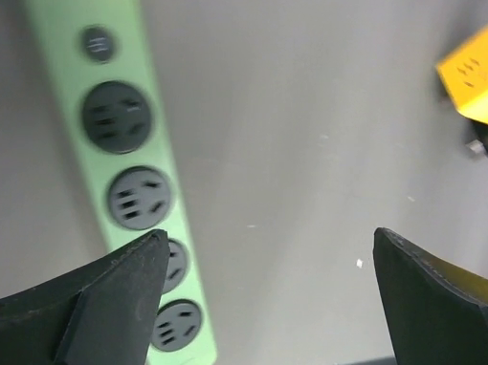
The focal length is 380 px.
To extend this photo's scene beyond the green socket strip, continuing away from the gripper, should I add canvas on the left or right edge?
left
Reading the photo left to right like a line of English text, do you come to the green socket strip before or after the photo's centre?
before
